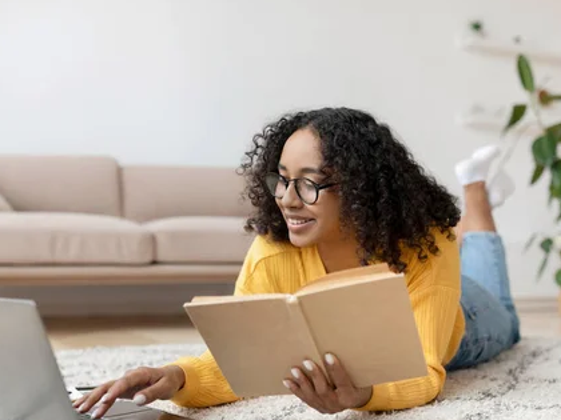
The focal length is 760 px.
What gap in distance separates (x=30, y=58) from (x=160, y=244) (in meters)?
1.39

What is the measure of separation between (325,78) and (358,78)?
0.21 m

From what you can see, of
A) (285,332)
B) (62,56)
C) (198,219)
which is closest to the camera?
(285,332)

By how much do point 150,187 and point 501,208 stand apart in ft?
6.94

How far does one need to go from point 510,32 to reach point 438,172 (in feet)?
3.29

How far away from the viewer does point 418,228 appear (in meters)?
1.36

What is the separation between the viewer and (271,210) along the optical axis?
4.81 feet

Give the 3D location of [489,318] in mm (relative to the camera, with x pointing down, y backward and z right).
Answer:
(267, -1852, 515)

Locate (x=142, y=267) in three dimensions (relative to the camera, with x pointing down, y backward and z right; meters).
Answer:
(0.22, -2.90, -0.52)

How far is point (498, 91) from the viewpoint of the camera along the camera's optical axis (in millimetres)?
4536

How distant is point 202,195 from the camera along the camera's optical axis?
3.56 meters

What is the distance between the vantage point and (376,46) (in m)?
4.30

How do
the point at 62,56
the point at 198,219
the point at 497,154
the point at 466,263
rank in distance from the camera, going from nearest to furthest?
the point at 466,263 → the point at 497,154 → the point at 198,219 → the point at 62,56

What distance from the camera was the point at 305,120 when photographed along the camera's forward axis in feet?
4.59

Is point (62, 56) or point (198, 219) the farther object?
point (62, 56)

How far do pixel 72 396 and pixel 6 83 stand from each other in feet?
8.81

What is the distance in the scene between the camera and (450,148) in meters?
4.41

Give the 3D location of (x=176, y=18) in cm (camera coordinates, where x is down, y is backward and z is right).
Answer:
(-98, -393, -53)

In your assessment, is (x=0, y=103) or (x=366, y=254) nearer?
(x=366, y=254)

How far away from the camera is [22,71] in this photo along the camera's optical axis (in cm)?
369

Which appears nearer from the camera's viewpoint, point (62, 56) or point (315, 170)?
point (315, 170)

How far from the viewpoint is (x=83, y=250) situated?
2.78 metres

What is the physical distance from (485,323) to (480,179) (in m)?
0.69
